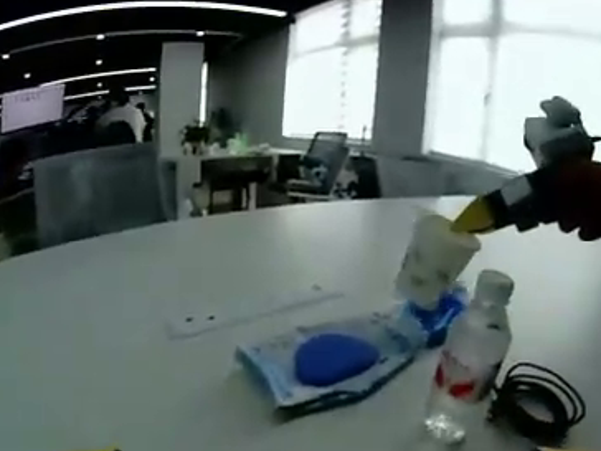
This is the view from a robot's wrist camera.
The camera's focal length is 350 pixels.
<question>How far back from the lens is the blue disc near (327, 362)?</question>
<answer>Somewhere near 37.3 centimetres.</answer>
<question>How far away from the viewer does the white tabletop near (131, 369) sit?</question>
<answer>It's roughly 38.1 centimetres from the lens.</answer>
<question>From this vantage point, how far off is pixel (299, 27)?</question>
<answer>About 399.1 centimetres from the camera.</answer>
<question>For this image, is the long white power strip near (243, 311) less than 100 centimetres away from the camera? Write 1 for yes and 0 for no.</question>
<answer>1</answer>
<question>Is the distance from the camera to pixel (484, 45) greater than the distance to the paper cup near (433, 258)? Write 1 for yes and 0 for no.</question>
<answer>1</answer>
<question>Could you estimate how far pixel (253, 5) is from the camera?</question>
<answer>386.3 centimetres, roughly.</answer>
